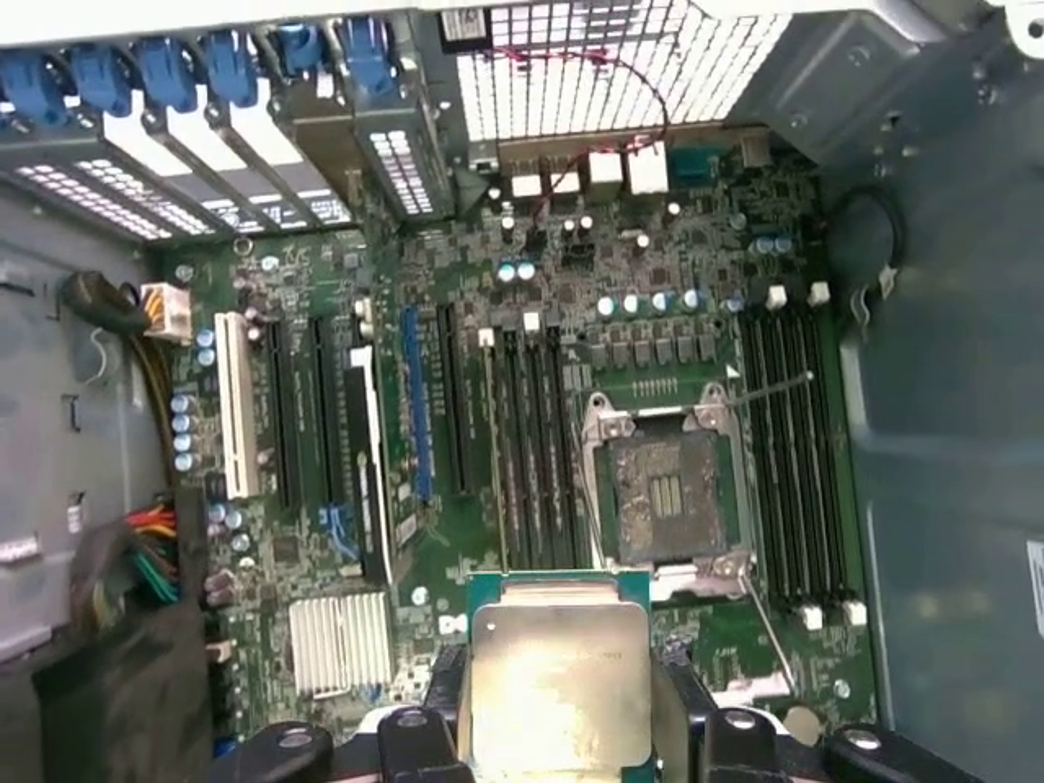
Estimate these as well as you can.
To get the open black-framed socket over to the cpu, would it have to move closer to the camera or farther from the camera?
closer

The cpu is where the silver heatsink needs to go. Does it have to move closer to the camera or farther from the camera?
closer

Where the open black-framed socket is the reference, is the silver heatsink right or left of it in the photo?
left

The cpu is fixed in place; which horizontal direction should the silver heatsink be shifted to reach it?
right

